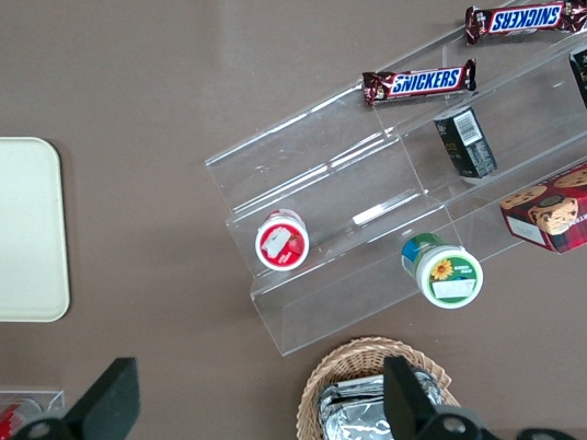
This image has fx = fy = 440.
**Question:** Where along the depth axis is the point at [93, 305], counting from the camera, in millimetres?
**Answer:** Approx. 611 millimetres

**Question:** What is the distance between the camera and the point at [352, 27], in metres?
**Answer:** Approx. 0.537 metres

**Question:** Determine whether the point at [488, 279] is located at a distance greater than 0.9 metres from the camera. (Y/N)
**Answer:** N

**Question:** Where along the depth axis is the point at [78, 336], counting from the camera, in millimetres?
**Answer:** Approx. 620 millimetres

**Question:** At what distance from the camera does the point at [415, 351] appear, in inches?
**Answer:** Approx. 22.9 inches

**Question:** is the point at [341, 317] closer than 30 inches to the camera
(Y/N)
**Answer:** Y

